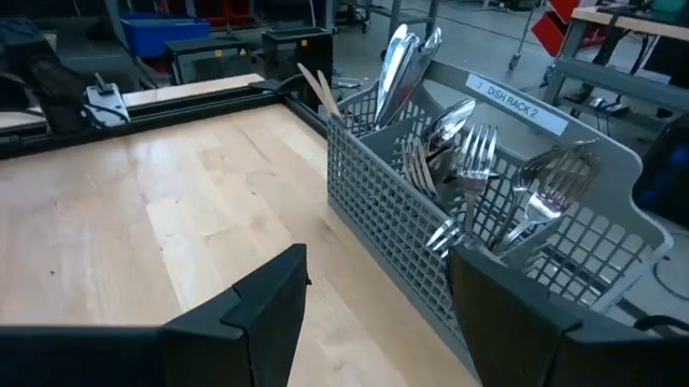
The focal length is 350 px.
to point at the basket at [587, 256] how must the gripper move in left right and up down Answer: 18 centimeters right; 8 centimeters down
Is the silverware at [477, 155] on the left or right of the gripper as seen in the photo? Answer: right
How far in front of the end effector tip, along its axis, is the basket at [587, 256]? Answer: 14 centimeters
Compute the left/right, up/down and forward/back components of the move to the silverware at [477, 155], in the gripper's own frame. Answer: 11 centimeters right; 2 centimeters down; 21 centimeters forward
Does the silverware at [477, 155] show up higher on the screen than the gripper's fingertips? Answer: yes
